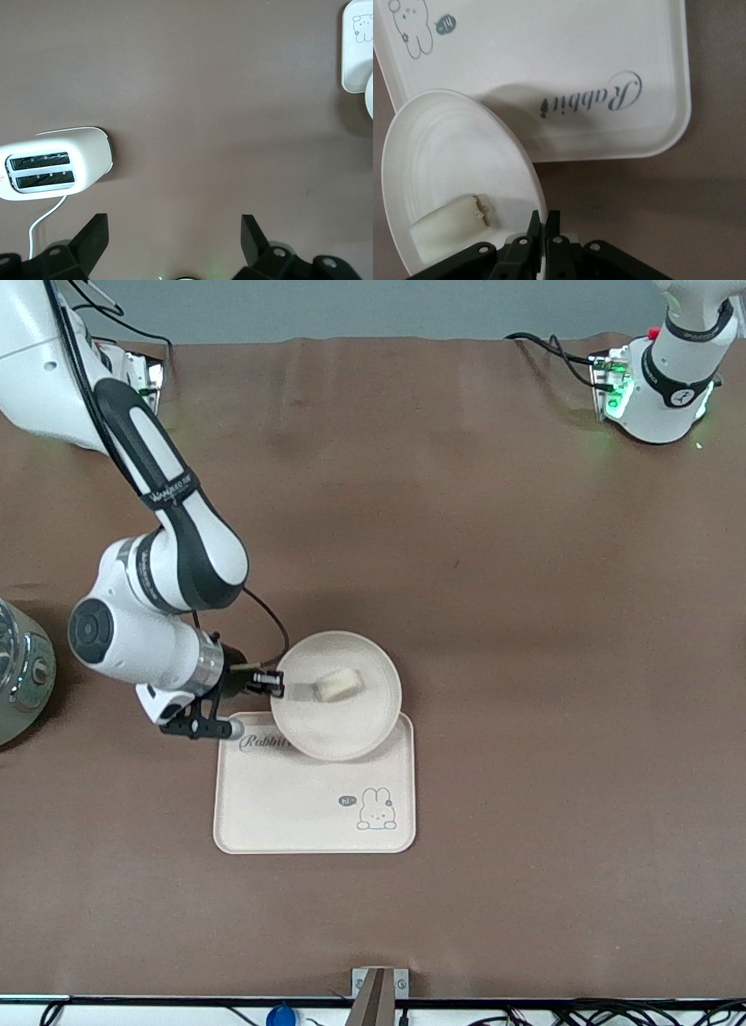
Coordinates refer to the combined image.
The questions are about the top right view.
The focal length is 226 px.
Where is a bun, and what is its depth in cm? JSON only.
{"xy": [449, 224], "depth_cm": 18.6}
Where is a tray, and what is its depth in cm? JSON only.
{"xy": [565, 70], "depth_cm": 18.2}
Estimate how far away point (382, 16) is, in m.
0.249
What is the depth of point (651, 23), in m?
0.150
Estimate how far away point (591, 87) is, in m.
0.177
